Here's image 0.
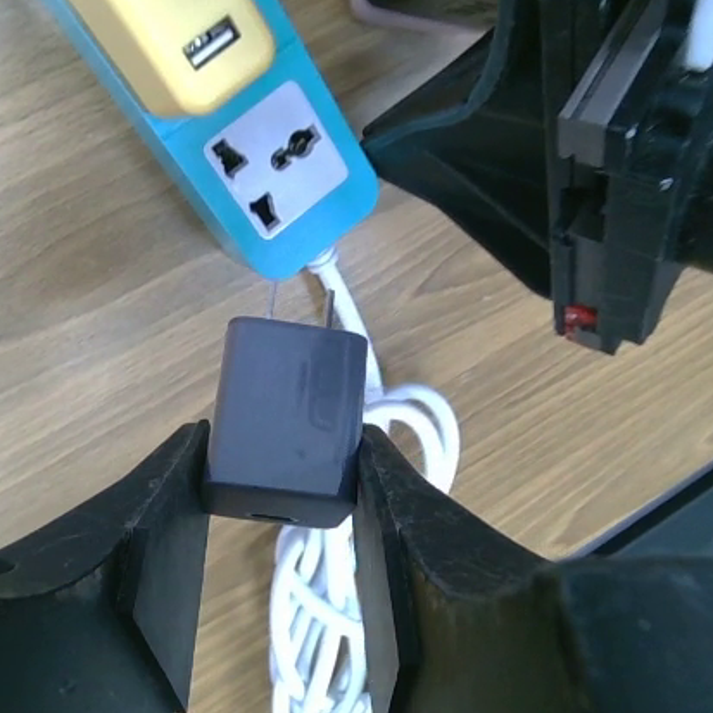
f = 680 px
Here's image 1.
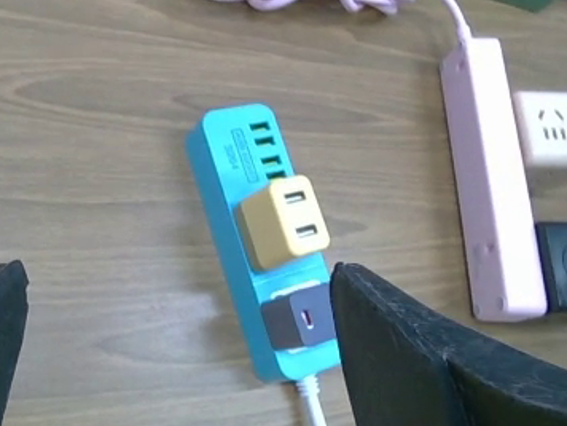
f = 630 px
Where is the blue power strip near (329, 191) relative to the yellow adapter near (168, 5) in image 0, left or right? right
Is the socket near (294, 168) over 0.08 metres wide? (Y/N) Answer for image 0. N
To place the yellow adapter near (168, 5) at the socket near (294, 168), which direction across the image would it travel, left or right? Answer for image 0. right
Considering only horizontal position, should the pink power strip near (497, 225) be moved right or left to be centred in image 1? left
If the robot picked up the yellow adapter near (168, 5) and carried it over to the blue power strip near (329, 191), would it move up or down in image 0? down
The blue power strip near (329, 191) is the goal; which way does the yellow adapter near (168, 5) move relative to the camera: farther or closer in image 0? farther
